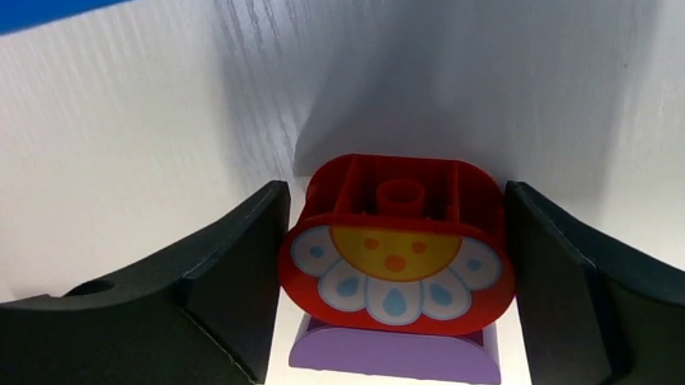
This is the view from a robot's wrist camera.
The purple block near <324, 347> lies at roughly 14 cm from the camera.
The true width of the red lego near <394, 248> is 6 cm.
